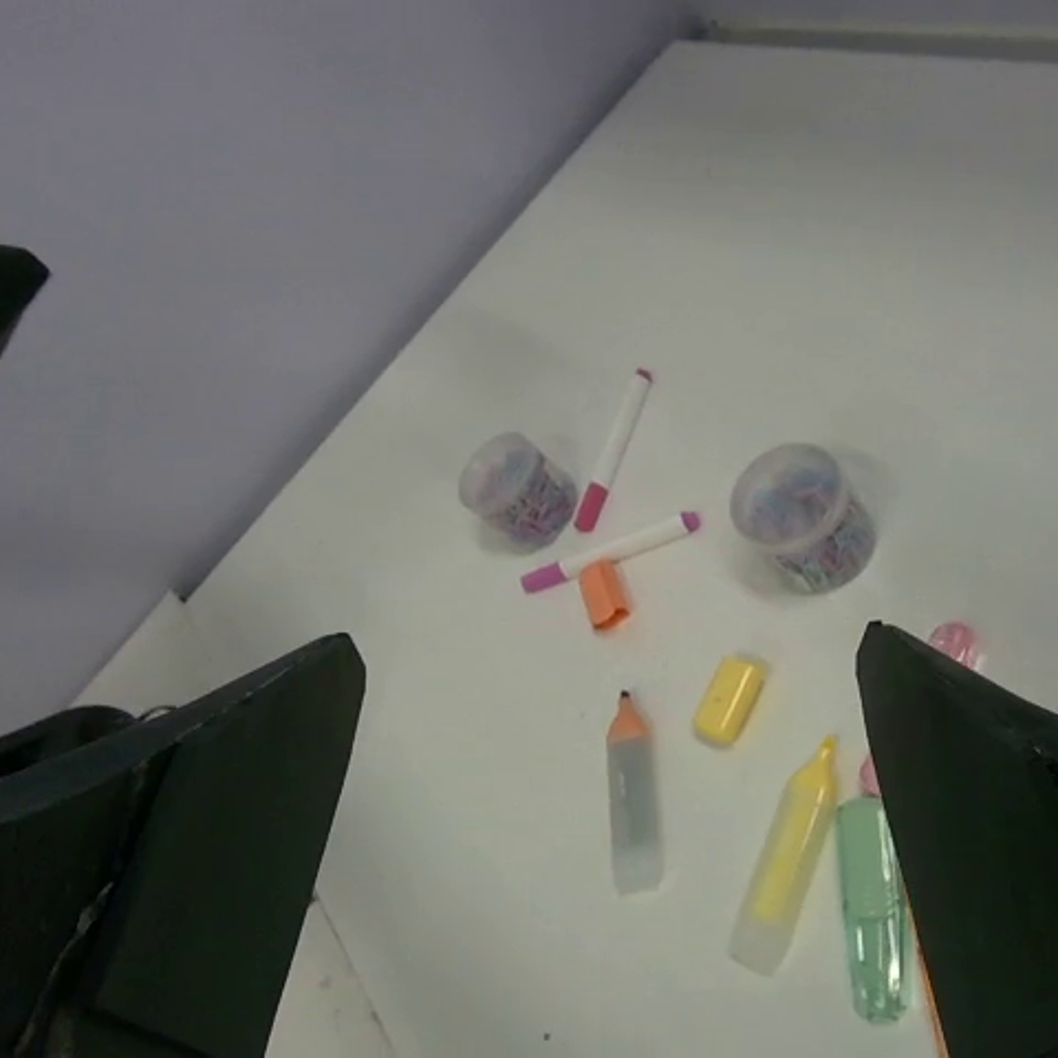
**Looking at this picture, how long is the yellow marker near (799, 832)?
a. 5.7 centimeters b. 19.2 centimeters c. 10.5 centimeters**
c

**Is the yellow marker near (799, 832) or the pink marker near (631, 406) the nearer one?
a. the yellow marker b. the pink marker**
a

**Ignore everything else; how wide is the yellow marker near (799, 832), in cm?**
2.2 centimeters

